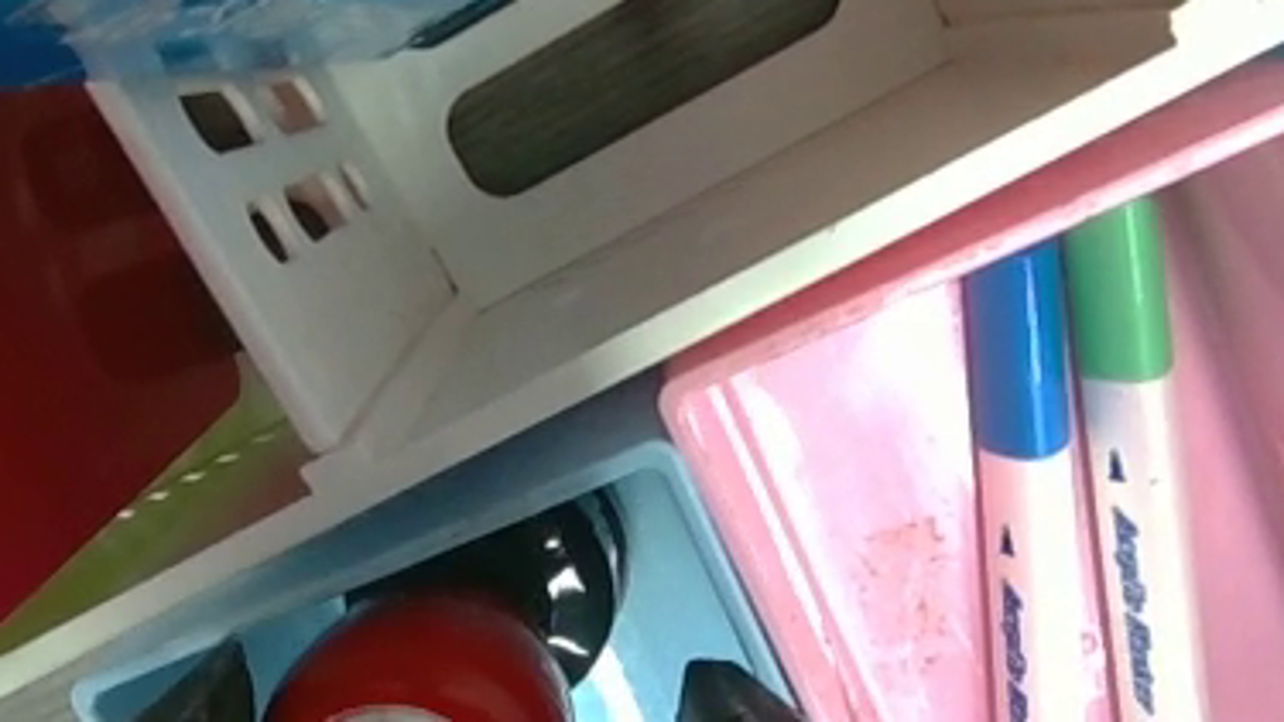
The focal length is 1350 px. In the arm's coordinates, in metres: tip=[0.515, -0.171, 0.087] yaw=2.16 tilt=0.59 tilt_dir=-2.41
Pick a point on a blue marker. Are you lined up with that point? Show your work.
Blue marker: pixel (1011, 299)
Spot straight below the gripper: (479, 661)
Offset right in the image ≈ 0.069 m
Offset up in the image ≈ 0.033 m
Image right, in the arm's axes = (cos(yaw), sin(yaw)) = (cos(2.16), sin(2.16)) = (-0.556, 0.831)
Image up, in the arm's axes = (-sin(yaw), cos(yaw)) = (-0.831, -0.556)
Move = offset right × image right + offset up × image up = 0.069 × (-0.556, 0.831) + 0.033 × (-0.831, -0.556) = (-0.066, 0.039) m
Goal = tip + move = (0.515, -0.171) + (-0.066, 0.039) = (0.449, -0.132) m
Length of the move = √((-0.066)² + 0.039²) = 0.077 m
Lined up (within 0.02 m)? 0.077 ≥ 0.02, so no
